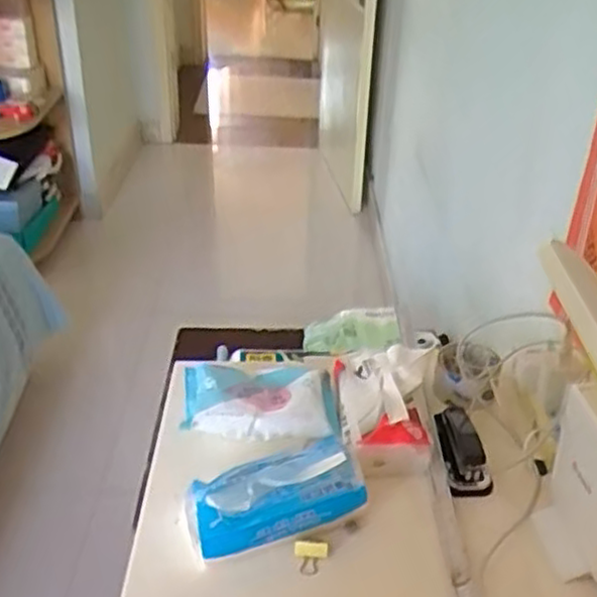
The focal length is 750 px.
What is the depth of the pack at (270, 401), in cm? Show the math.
Opposite edges: (184, 400), (336, 404)
True span ≈ 17.7 cm
Span in the image = √((336 - 184)² + (404 - 400)²) = 152 px
Distance = focal length · true span / span in the image = 750 · 17.7 / 152 = 87.3 cm
